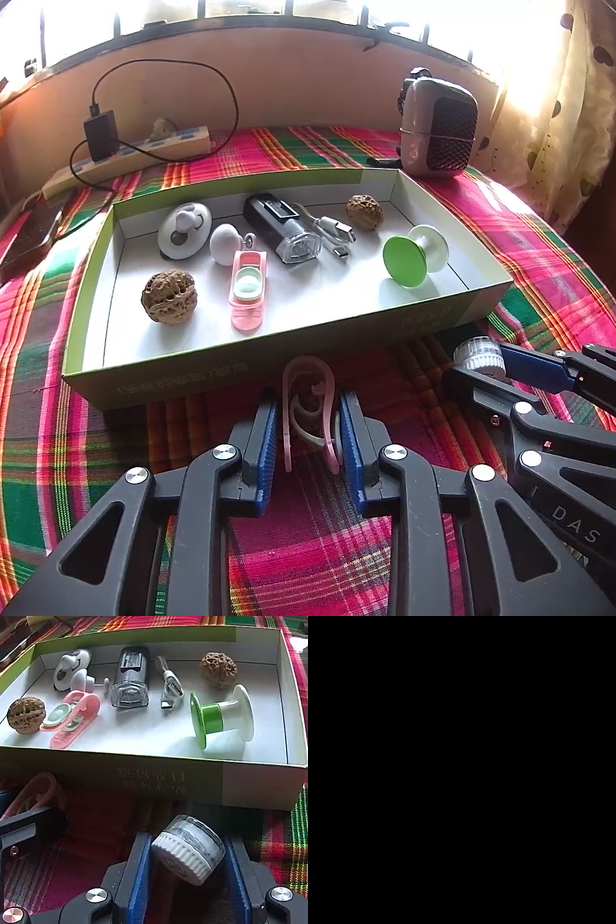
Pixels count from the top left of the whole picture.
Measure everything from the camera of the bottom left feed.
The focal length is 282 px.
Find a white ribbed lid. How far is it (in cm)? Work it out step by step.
Pixel: (189, 855)
Edges: (155, 839), (207, 877)
Span in pixels = sqrt((207 - 155)**2 + (877 - 839)**2) = 64 px
True span ~ 2.5 cm
Depth = focal length * true span / span in pixels = 282 * 2.5 / 64 = 11.0 cm
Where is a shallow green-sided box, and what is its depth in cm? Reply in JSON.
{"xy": [260, 784], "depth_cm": 12.4}
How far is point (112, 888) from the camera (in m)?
0.083
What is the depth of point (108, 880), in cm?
8.8
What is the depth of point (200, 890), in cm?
11.7
